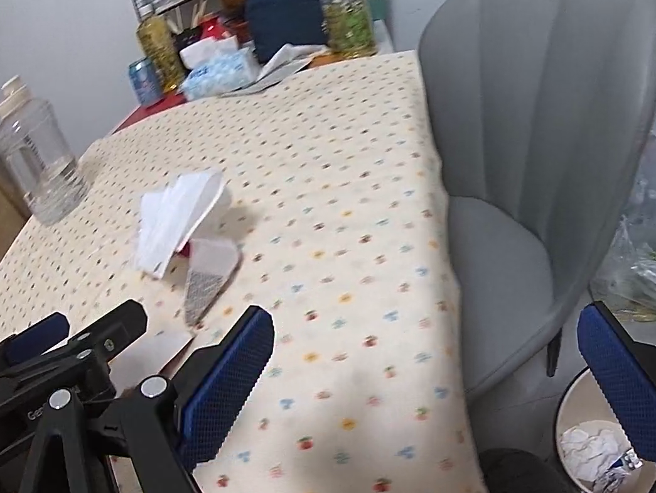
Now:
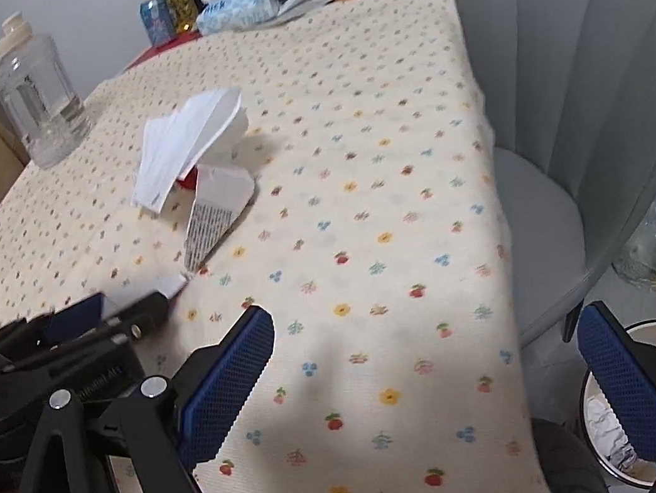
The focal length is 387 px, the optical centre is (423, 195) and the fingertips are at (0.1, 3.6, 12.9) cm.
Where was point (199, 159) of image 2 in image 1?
[192, 234]
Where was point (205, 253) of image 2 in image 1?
[201, 312]
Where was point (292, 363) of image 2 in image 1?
[273, 399]
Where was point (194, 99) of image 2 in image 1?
[185, 178]
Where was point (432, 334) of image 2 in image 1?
[381, 375]
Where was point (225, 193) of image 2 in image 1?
[215, 262]
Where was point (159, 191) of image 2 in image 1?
[159, 260]
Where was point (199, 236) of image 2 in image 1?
[195, 298]
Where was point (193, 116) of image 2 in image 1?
[184, 194]
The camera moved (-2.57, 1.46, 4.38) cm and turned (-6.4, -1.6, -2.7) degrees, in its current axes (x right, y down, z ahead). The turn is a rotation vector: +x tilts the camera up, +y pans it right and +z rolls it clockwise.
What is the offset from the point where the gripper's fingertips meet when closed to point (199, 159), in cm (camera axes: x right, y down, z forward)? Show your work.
Match in image 1: (192, 234)
Lens distortion: too large to triangulate
Depth ≈ 20.5 cm
Right of the camera ≈ -13.6 cm
Down from the camera ≈ -2.2 cm
Offset = (right, down, depth) - fingertips = (-13.6, -2.2, 20.5) - (0.1, 3.6, 12.9) = (-13.7, -5.8, 7.6) cm
If I closed now, would that point be between the fingertips? no
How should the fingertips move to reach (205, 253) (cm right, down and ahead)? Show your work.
Match in image 1: (201, 312)
Lens distortion: too large to triangulate
Depth ≈ 20.6 cm
Right of the camera ≈ -13.2 cm
Down from the camera ≈ 3.5 cm
Offset = (right, down, depth) - fingertips = (-13.2, 3.5, 20.6) - (0.1, 3.6, 12.9) = (-13.3, -0.1, 7.7) cm
If I closed now, would that point be between the fingertips? no
